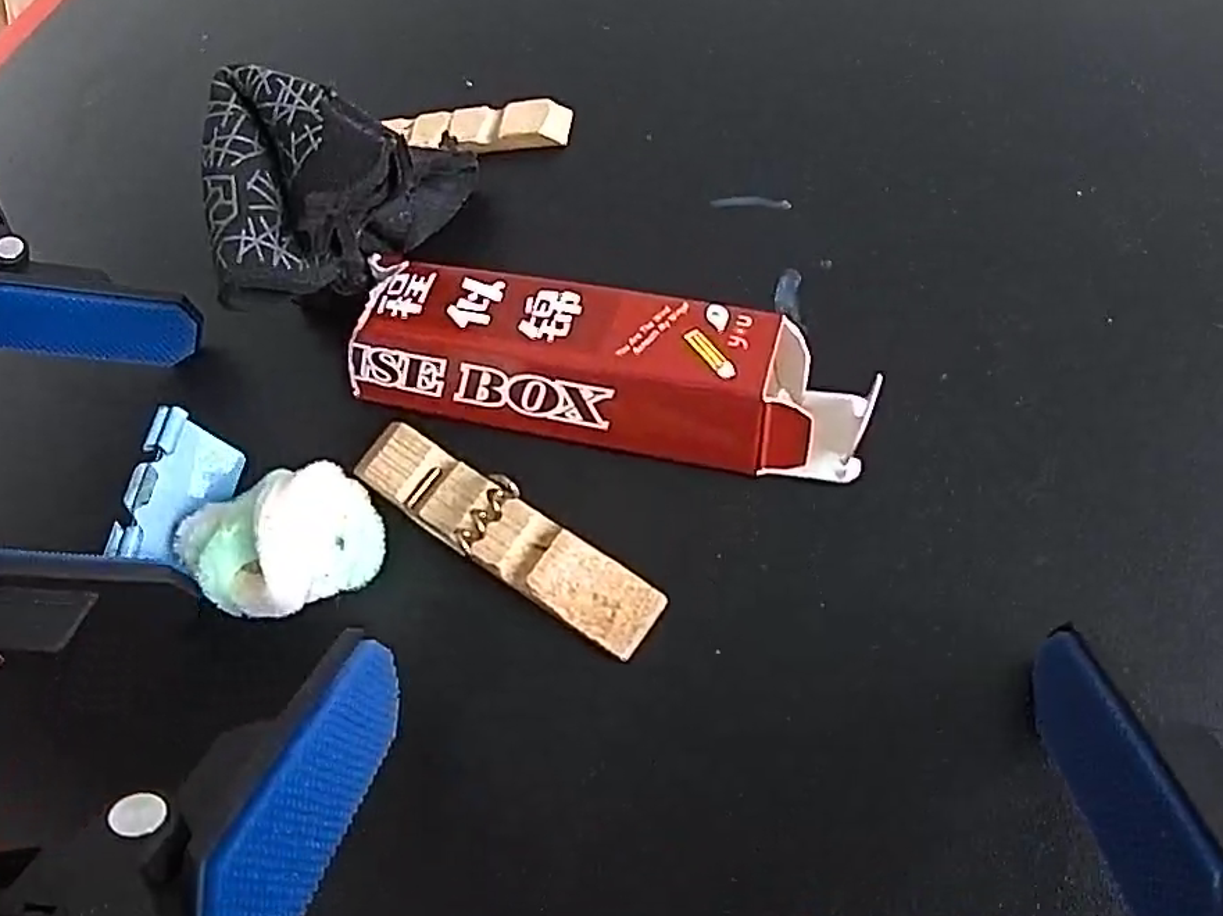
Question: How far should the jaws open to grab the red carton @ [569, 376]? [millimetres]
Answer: 26 mm, roughly.

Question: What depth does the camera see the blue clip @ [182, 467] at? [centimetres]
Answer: Roughly 13.1 cm.

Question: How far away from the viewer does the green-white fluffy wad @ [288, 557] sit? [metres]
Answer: 0.114 m or so.

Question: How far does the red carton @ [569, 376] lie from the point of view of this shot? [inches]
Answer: Roughly 5.2 in.

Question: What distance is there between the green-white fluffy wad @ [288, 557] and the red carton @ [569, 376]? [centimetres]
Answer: Best guess: 5.2 cm.

